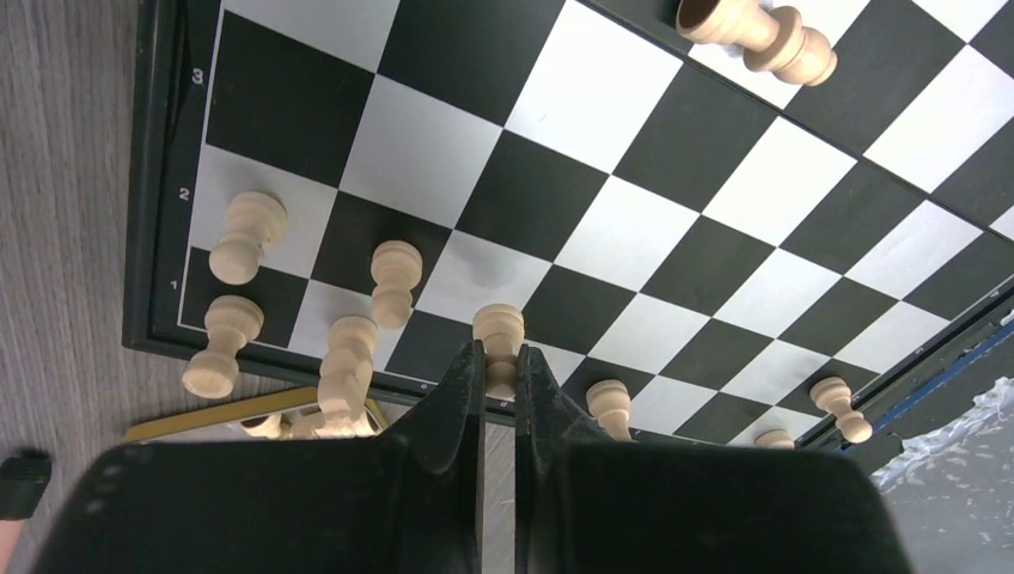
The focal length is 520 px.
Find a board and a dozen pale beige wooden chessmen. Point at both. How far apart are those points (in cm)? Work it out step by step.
Board: pixel (737, 230), depth ≈ 17.3 cm
Dozen pale beige wooden chessmen: pixel (233, 317), depth ≈ 16.3 cm
Difference across the image ≈ 16.6 cm
Depth difference = 17.3 − 16.3 = 1.0 cm
Distance = √(difference across the image² + depth difference²) = √(16.6² + 1.0²) = 16.6 cm
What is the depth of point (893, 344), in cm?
22.4
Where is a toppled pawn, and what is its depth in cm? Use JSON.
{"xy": [255, 215], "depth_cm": 14.1}
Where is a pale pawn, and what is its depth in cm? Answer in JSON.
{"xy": [396, 268], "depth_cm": 15.5}
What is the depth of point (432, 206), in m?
0.155
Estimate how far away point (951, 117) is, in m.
0.154
